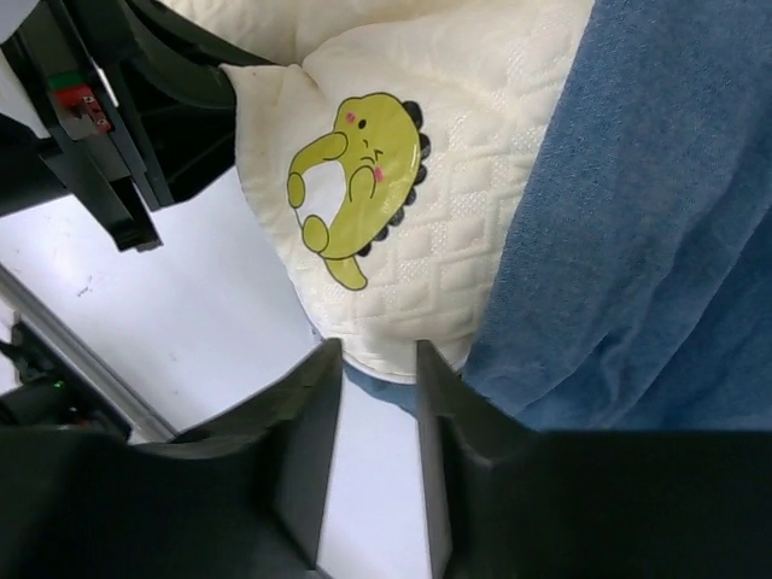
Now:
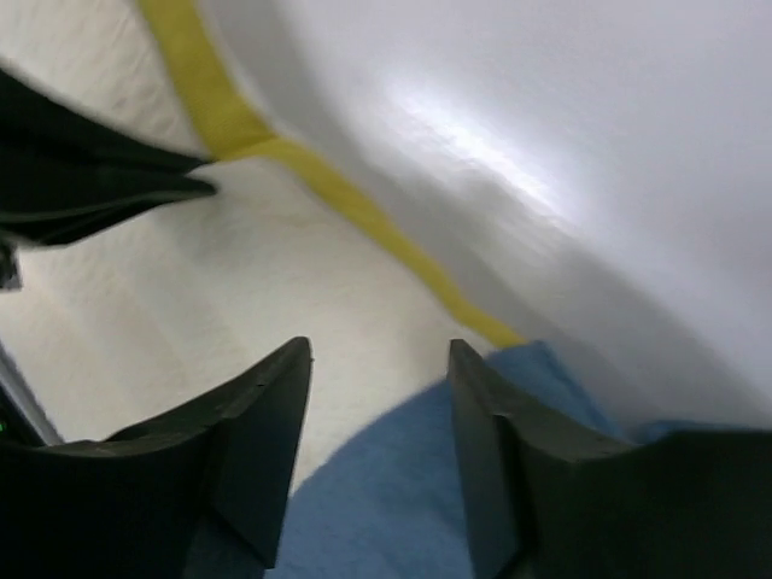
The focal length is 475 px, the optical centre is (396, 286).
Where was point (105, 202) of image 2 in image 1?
moved
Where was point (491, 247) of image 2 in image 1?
hidden
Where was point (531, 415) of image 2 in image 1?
on the gripper
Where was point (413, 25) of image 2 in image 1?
out of view
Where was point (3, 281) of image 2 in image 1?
moved
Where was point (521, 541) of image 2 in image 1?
on the gripper
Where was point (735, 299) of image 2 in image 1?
out of view
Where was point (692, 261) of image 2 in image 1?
out of view
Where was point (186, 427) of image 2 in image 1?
on the gripper
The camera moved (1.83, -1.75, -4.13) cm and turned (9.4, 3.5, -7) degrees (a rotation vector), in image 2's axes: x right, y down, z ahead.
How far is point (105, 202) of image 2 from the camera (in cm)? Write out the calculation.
Match in image 1: it moved, so can't triangulate
Depth ~ 18.1 cm
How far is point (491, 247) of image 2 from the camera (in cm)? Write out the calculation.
Match in image 1: hidden, so can't triangulate
Depth ~ 26.9 cm
